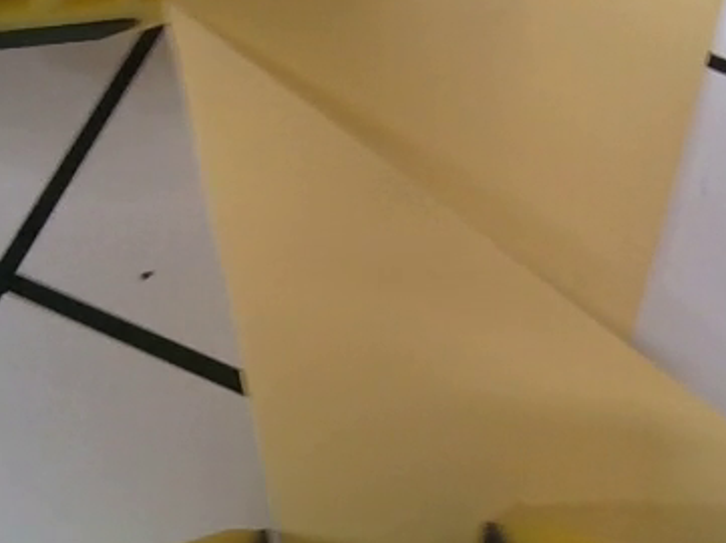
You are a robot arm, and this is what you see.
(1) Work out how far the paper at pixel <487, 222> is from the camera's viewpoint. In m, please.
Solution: 0.142
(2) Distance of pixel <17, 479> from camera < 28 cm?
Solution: Yes.
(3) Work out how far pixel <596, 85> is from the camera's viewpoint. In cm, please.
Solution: 15.4
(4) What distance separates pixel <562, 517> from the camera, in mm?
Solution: 121
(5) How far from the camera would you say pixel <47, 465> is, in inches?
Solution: 5.2
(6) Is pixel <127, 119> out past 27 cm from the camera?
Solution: No.
